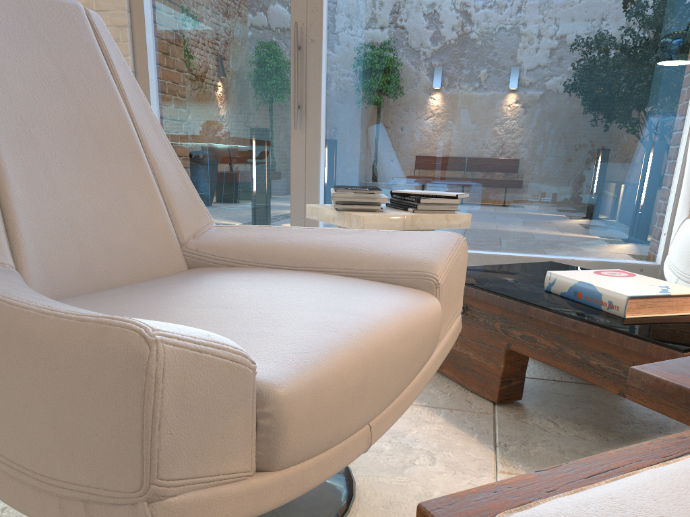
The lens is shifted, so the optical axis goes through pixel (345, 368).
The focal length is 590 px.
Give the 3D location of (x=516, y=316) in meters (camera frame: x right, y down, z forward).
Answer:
(0.48, -0.14, 1.64)

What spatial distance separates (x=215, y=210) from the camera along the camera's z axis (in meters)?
3.53

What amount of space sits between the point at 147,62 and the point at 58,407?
10.7 ft

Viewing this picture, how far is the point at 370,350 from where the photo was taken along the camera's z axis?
96cm

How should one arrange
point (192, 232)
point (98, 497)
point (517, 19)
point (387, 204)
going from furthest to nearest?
point (517, 19)
point (387, 204)
point (192, 232)
point (98, 497)

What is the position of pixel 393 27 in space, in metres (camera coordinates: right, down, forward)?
(0.25, -1.74, 3.00)

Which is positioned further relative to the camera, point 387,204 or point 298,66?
point 298,66

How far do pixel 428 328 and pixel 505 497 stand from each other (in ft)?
1.94

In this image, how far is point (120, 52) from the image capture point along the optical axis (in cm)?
138

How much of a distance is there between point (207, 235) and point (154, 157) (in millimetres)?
214

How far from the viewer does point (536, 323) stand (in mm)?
1579

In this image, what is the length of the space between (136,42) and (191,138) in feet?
1.84

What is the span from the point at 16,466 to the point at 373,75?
2963 mm

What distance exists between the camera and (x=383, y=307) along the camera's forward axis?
1084 mm

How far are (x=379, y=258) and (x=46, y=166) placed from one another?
0.70 m

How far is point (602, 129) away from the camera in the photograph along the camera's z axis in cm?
294

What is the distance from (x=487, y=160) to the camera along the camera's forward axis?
10.2 ft

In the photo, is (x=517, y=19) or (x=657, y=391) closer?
(x=657, y=391)

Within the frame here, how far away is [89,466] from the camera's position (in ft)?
2.07

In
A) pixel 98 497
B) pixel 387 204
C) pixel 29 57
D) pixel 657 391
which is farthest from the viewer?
pixel 387 204

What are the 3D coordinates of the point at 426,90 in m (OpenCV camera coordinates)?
(0.42, -1.45, 3.06)

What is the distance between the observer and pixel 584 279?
5.21ft
